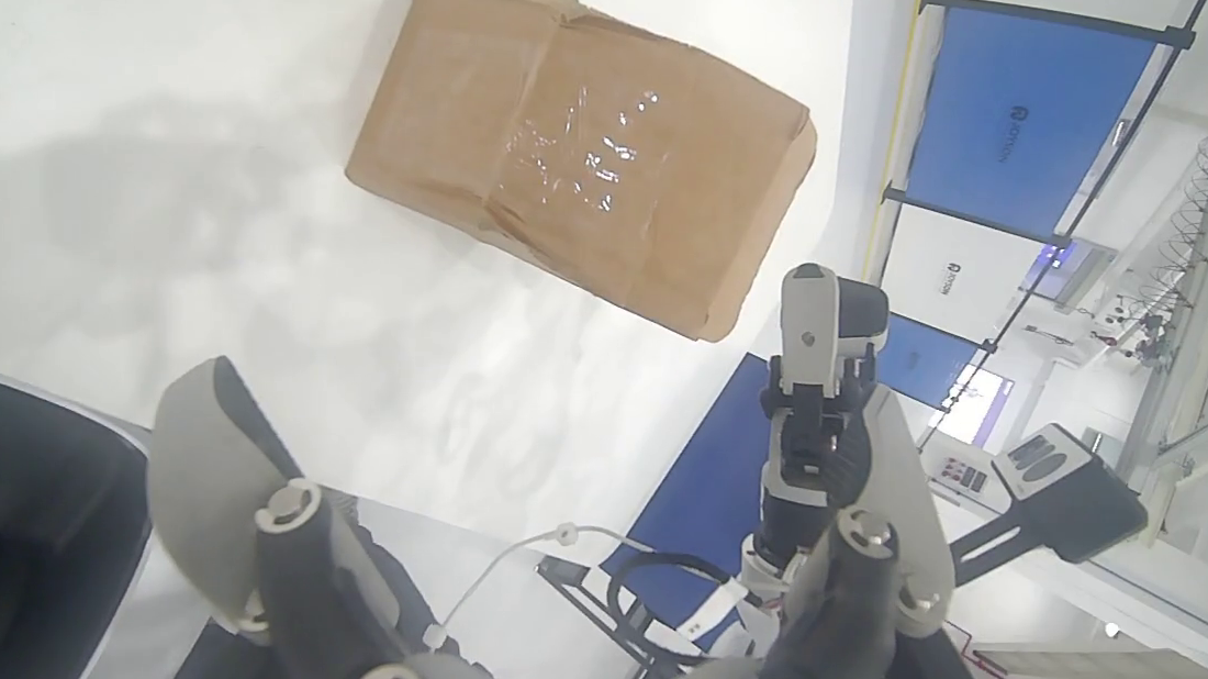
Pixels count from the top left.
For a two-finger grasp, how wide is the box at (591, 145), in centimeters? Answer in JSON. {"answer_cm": 7.4}
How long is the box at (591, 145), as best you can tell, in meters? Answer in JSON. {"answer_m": 0.150}
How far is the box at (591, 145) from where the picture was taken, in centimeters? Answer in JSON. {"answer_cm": 15.8}
